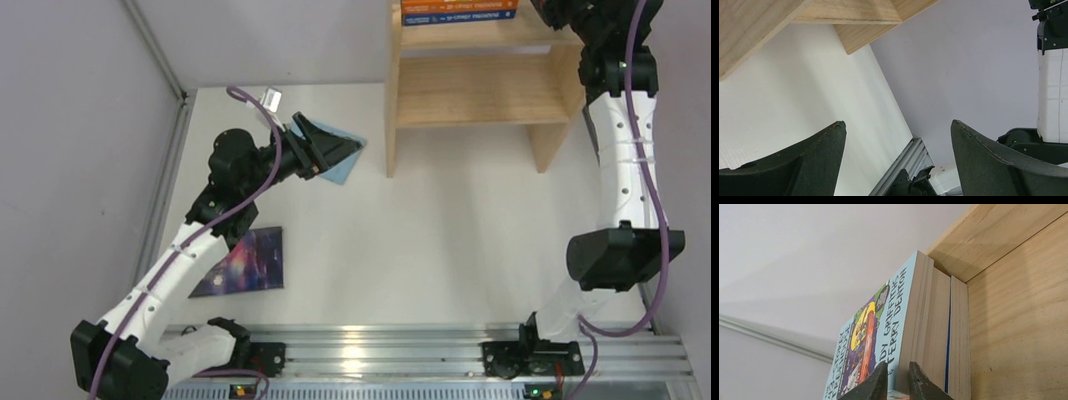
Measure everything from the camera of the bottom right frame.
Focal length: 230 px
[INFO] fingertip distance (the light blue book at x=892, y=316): 6 centimetres
